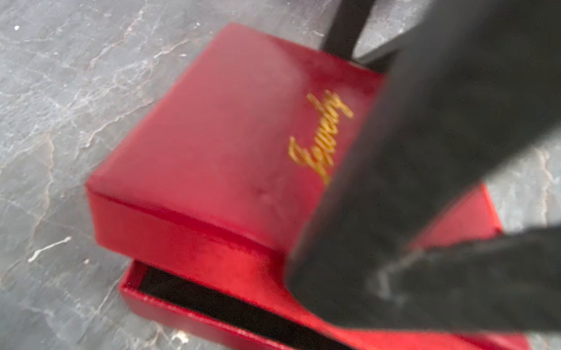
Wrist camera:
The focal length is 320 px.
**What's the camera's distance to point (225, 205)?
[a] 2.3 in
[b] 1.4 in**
[a]

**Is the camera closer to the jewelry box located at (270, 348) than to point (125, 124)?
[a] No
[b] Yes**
[b]

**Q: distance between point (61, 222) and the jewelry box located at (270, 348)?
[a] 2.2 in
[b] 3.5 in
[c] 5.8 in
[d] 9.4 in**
[b]

